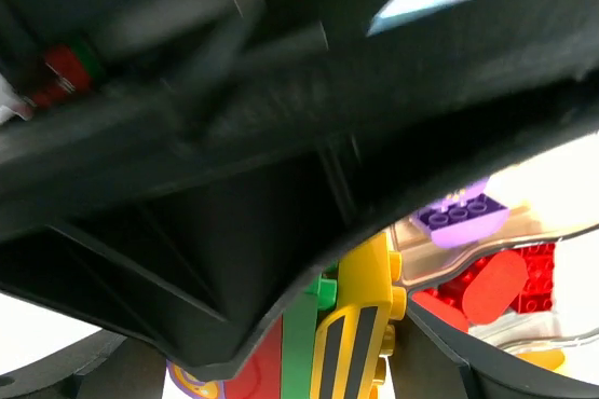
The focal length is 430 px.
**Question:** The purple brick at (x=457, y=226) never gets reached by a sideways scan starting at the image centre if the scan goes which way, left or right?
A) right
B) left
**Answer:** B)

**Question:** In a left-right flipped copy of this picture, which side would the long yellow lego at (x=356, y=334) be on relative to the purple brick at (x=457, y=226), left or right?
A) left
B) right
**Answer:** B)

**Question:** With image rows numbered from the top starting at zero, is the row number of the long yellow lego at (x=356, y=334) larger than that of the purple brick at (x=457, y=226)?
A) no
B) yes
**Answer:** B)

